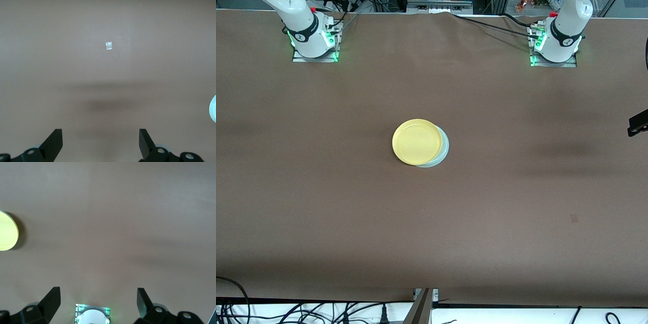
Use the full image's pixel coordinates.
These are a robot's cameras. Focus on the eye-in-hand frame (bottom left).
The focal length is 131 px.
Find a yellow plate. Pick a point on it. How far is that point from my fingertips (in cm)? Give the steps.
Where the fingertips would meet: pixel (100, 291), depth ~ 16.4 cm
Yellow plate: pixel (6, 234), depth ~ 60.3 cm
Ahead = object depth - fingertip depth = 60.3 - 16.4 = 43.9 cm
Right of the fingertips ~ -46.7 cm
Down from the fingertips ~ -10.1 cm
Total distance = sqrt(ahead**2 + right**2 + down**2) = sqrt(43.9**2 + (-46.7)**2 + (-10.1)**2) = 64.9 cm
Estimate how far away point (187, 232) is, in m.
0.595
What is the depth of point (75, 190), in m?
0.549
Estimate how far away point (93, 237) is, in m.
0.610
